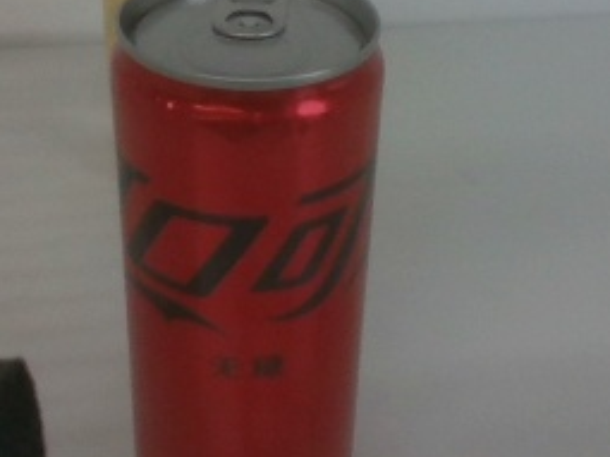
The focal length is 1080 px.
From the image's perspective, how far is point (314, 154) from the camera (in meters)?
0.21

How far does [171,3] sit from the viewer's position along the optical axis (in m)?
0.23

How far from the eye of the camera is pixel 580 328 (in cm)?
37.1

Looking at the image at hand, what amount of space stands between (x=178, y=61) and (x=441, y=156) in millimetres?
263

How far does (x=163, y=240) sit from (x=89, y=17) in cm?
34.5

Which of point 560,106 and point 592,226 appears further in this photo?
point 560,106

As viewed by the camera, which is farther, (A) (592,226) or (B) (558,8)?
(B) (558,8)

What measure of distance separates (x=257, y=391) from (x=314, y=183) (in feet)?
0.18

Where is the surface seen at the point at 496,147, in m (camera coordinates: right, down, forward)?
(0.084, -0.036, 0.472)

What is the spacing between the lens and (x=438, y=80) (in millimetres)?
523

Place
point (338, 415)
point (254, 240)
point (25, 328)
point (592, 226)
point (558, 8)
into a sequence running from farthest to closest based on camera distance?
1. point (558, 8)
2. point (592, 226)
3. point (25, 328)
4. point (338, 415)
5. point (254, 240)

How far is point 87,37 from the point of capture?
54.9 centimetres

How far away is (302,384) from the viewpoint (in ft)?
0.83

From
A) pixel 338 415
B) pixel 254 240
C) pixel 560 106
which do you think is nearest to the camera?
pixel 254 240

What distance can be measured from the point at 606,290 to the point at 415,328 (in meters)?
0.07

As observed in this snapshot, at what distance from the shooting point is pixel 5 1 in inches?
21.02

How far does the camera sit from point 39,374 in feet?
1.13

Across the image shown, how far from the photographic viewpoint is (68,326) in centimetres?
36.5

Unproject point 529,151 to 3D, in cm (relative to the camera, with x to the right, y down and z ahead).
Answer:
(9.8, -3.3, 46.9)

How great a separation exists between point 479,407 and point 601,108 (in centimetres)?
21.7

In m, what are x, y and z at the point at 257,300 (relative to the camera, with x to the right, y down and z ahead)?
(-0.010, 0.015, 0.233)
